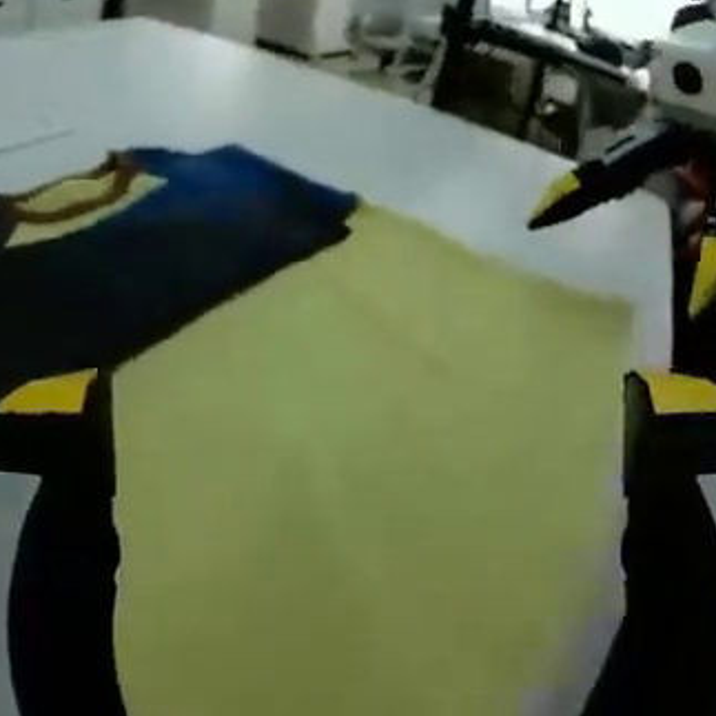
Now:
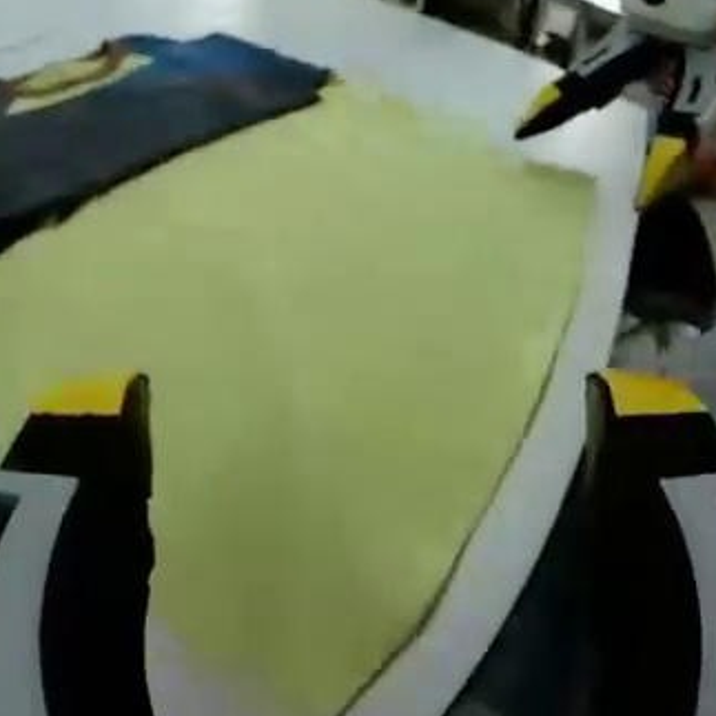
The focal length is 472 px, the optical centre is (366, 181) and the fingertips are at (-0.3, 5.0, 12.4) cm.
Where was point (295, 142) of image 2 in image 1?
[328, 293]
